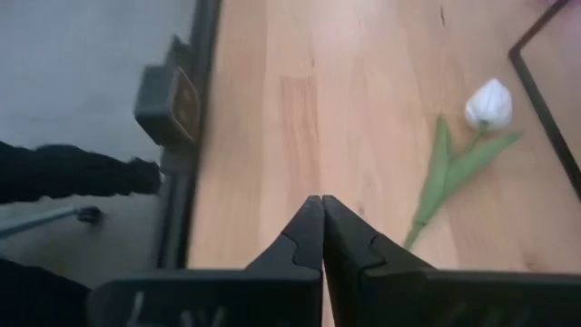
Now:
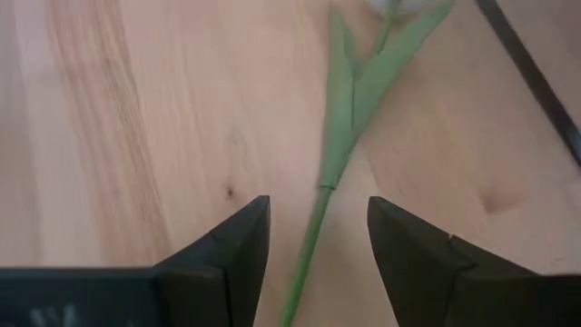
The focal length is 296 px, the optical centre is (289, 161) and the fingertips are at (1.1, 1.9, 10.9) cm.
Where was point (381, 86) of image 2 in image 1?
[466, 172]
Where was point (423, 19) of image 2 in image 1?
[501, 138]
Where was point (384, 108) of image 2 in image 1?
[465, 186]
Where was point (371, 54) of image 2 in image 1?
[463, 152]
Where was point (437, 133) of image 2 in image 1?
[500, 210]
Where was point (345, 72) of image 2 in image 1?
[443, 159]
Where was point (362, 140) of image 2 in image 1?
[447, 201]
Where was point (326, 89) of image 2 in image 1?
[429, 164]
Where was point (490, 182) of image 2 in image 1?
[535, 249]
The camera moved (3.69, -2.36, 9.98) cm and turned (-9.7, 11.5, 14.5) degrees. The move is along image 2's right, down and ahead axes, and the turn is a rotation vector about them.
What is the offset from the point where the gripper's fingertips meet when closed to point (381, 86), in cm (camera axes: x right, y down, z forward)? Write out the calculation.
Match in image 1: (466, 172)
Lens distortion: small
Without the rotation = (466, 172) rotated by (9.7, -11.5, -14.5) degrees = (387, 89)
Parallax in x = 387 - 381 = 6 px, too small to triangulate
Depth by eye ≈ 14.1 cm
Right of the camera = (x - centre x) · depth / focal length = (381 - 289) · 14.1 / 296 = 4.4 cm
Down from the camera = (y - centre y) · depth / focal length = (86 - 161) · 14.1 / 296 = -3.6 cm
Offset = (right, down, depth) - fingertips = (4.4, -3.6, 14.1) - (1.1, 1.9, 10.9) = (3.3, -5.5, 3.2) cm
Is that point where the fingertips would close? no
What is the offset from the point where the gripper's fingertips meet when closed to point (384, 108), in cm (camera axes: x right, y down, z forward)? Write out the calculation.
Match in image 1: (465, 186)
Lens distortion: small
Without the rotation = (465, 186) rotated by (9.7, -11.5, -14.5) degrees = (389, 102)
Parallax in y = 102 - 108 = -6 px, too small to triangulate
Depth by eye ≈ 14.5 cm
Right of the camera = (x - centre x) · depth / focal length = (384 - 289) · 14.5 / 296 = 4.7 cm
Down from the camera = (y - centre y) · depth / focal length = (108 - 161) · 14.5 / 296 = -2.6 cm
Offset = (right, down, depth) - fingertips = (4.7, -2.6, 14.5) - (1.1, 1.9, 10.9) = (3.6, -4.5, 3.6) cm
Is that point where the fingertips would close? no
